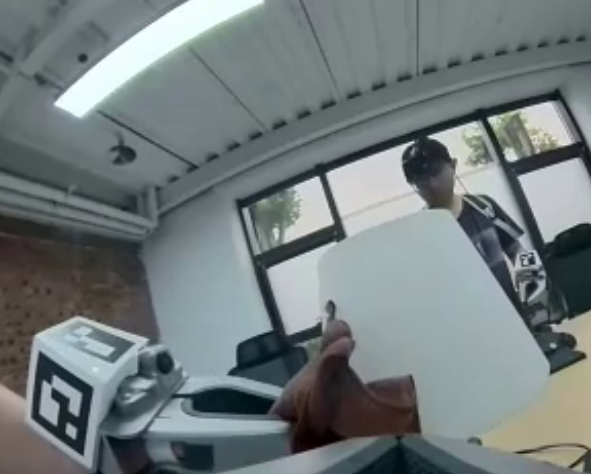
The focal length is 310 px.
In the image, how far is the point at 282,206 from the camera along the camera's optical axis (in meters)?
3.17

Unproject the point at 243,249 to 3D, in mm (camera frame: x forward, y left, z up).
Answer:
(3049, 495, -111)

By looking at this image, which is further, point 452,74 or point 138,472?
point 452,74

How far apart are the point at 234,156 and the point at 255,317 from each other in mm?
1454

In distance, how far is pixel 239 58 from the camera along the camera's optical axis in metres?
2.07

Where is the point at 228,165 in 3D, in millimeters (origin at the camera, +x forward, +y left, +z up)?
(2990, 622, 657)

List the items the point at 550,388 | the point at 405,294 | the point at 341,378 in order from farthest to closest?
the point at 550,388 → the point at 405,294 → the point at 341,378

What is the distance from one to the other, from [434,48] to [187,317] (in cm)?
319.6

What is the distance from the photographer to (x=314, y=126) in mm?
2760

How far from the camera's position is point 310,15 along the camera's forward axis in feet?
6.02

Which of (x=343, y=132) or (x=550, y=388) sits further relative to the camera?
(x=343, y=132)

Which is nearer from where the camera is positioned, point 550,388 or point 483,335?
point 483,335

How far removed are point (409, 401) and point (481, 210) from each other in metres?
1.07

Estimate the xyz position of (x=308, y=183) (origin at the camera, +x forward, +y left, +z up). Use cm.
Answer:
(310.9, -11.9, 52.2)

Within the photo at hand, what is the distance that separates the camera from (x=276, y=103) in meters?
2.58

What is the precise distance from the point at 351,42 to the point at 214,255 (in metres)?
2.13

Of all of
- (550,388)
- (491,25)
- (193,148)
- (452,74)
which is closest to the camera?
(550,388)

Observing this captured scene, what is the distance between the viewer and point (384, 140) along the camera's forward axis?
290.6 centimetres

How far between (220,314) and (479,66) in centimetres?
324.6

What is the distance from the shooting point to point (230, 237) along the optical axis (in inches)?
118.50

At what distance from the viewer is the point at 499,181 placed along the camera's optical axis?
2.45 metres

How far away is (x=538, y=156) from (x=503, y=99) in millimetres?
674

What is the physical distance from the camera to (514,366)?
0.16 meters
